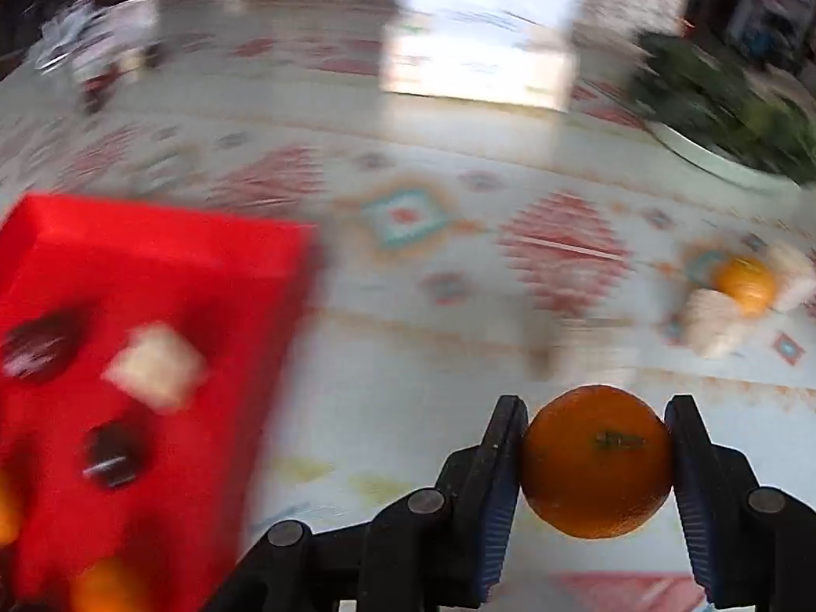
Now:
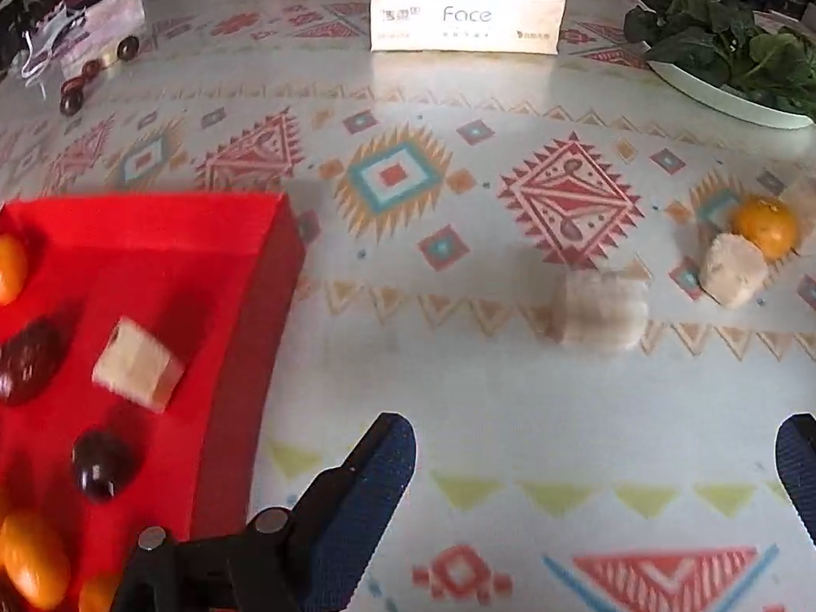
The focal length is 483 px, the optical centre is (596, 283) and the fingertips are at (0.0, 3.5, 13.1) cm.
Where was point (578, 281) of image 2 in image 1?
[570, 327]
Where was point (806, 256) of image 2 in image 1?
[782, 312]
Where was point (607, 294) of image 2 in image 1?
[596, 340]
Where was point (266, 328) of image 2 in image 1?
[278, 347]
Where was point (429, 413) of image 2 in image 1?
[432, 437]
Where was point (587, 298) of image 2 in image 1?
[578, 344]
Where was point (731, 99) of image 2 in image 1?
[722, 161]
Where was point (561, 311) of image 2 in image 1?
[554, 353]
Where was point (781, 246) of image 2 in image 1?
[758, 302]
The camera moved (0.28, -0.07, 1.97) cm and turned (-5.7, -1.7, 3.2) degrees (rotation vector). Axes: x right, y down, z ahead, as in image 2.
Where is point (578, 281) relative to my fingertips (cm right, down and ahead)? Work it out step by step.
In image 1: (570, 327)
Lens distortion: small
Corrected for the turn = (570, 327) rotated by (5.7, 1.7, -3.2) degrees = (586, 280)
Parallax in x = 586 − 578 = 8 px, too small to triangulate
Estimated depth ≈ 17.4 cm
Right of the camera = (x − centre x) × depth / focal length = (578 − 596) × 17.4 / 483 = -0.6 cm
Down from the camera = (y − centre y) × depth / focal length = (281 − 283) × 17.4 / 483 = -0.1 cm
Offset = (right, down, depth) − fingertips = (-0.6, -0.1, 17.4) − (0.0, 3.5, 13.1) = (-0.6, -3.6, 4.3) cm
Between the fingers? no
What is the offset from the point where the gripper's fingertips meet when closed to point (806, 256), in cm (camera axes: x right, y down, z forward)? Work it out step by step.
In image 1: (782, 312)
Lens distortion: small
Corrected for the turn = (782, 312) rotated by (5.7, 1.7, -3.2) degrees = (799, 253)
Parallax in x = 799 − 806 = -7 px, too small to triangulate
Estimated depth ≈ 25.5 cm
Right of the camera ≈ 11.9 cm
Down from the camera ≈ -1.6 cm
Offset = (right, down, depth) − fingertips = (11.9, -1.6, 25.5) − (0.0, 3.5, 13.1) = (11.9, -5.1, 12.4) cm
Between the fingers? no
